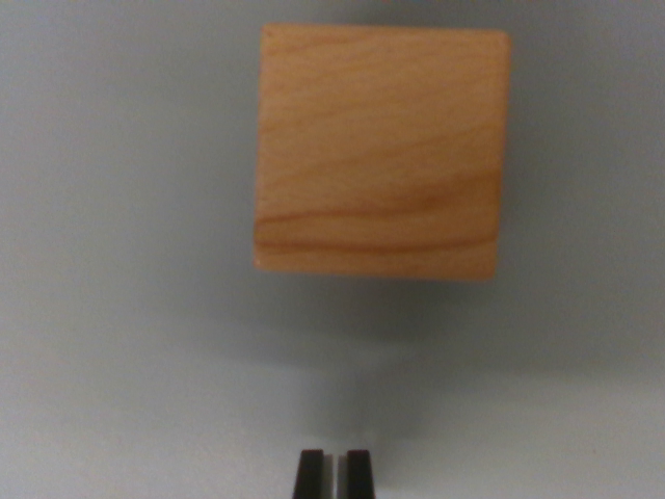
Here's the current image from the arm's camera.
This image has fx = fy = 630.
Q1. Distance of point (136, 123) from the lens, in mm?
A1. 155 millimeters

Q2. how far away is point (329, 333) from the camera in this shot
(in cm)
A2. 15.9 centimeters

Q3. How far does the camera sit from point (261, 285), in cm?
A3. 15.8 centimeters

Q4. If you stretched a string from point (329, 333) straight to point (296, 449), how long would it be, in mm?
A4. 31 millimeters

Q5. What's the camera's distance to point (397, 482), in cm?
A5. 16.2 centimeters

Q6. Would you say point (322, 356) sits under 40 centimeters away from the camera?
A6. yes

